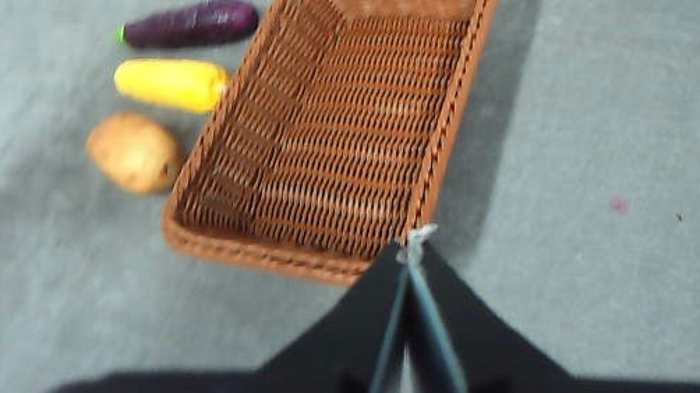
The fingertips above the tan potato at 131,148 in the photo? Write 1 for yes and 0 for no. 0
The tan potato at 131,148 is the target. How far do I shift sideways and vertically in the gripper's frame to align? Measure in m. 0.226 left / 0.121 down
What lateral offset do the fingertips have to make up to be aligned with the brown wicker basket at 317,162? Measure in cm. 7.9 left
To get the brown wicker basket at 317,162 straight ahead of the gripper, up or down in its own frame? down
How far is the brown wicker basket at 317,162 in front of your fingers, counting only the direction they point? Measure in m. 0.350
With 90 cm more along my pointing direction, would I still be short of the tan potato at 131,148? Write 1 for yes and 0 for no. 0
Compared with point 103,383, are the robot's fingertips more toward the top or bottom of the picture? top
